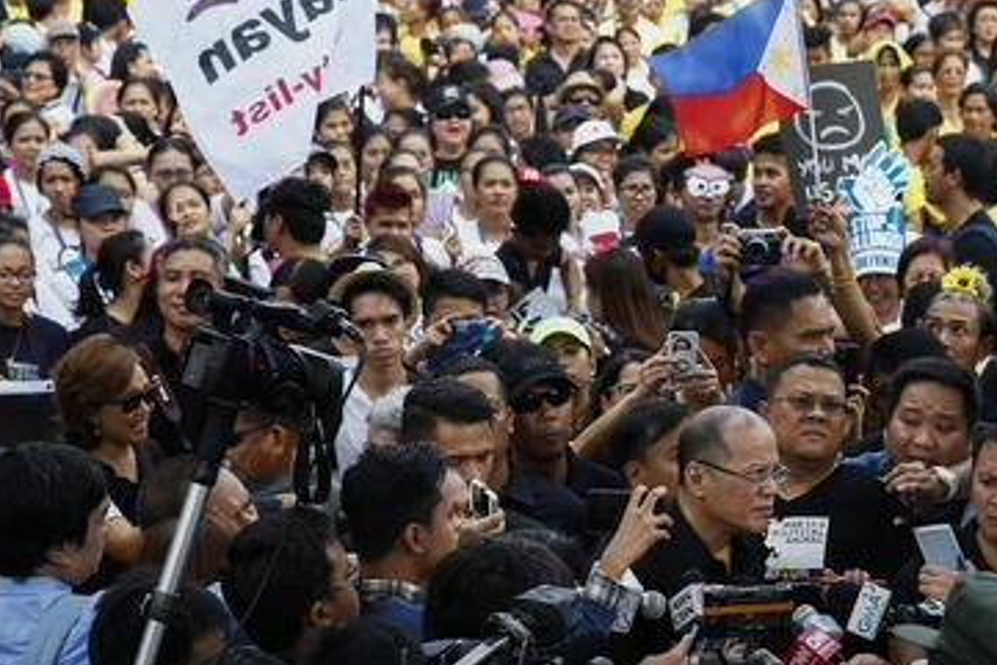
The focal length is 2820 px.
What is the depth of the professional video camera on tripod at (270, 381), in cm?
477.3
